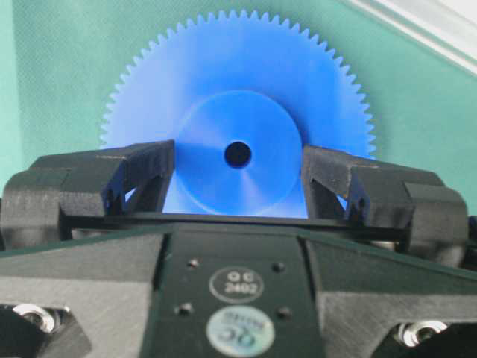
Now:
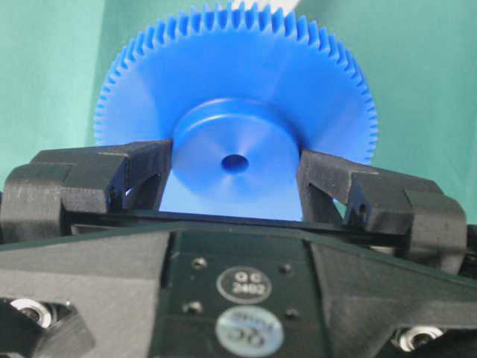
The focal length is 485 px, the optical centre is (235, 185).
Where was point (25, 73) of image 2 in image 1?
out of view
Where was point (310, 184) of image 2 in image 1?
moved
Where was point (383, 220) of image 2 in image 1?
moved
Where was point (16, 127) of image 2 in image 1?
out of view
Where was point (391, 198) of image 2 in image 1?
moved
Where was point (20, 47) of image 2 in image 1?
out of view
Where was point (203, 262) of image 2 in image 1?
moved
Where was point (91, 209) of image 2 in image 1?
moved
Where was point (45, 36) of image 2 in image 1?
out of view
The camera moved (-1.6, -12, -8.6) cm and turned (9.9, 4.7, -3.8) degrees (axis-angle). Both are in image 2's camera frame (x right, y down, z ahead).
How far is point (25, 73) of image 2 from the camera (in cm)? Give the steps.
Match in image 1: out of view, so can't triangulate
Estimated depth ≈ 27.7 cm
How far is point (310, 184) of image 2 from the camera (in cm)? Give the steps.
Match in image 1: it moved, so can't triangulate
Estimated depth ≈ 17.3 cm
